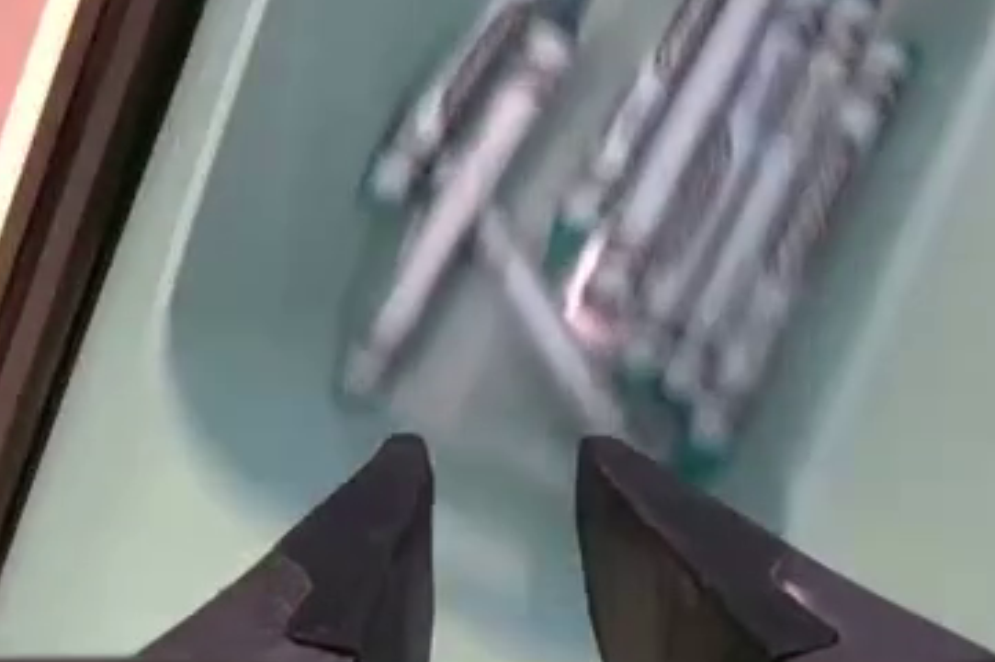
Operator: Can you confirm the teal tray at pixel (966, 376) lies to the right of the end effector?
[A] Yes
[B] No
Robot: A
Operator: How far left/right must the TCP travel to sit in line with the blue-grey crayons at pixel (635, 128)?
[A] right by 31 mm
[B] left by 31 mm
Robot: A
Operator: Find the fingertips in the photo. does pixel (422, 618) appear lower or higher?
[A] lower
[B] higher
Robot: A
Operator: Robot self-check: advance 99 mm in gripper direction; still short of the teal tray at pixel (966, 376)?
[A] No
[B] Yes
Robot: A
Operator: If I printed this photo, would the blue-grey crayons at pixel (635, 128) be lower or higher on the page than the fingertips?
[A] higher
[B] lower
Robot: A
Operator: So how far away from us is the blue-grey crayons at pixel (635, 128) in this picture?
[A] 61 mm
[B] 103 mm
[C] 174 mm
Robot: C
